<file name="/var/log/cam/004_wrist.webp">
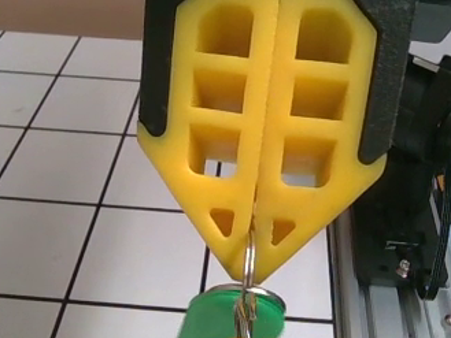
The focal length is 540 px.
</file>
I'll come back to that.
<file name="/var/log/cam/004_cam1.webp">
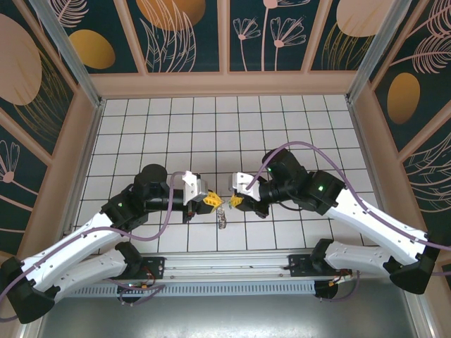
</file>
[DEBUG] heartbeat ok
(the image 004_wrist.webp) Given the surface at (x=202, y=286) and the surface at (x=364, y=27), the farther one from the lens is the surface at (x=202, y=286).
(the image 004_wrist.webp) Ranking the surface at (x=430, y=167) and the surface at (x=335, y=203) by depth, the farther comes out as the surface at (x=430, y=167).
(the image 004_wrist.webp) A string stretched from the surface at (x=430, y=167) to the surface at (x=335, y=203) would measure 336 millimetres.
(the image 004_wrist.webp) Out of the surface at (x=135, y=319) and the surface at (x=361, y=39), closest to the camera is the surface at (x=361, y=39).
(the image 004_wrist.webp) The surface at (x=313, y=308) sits 403 millimetres from the camera.
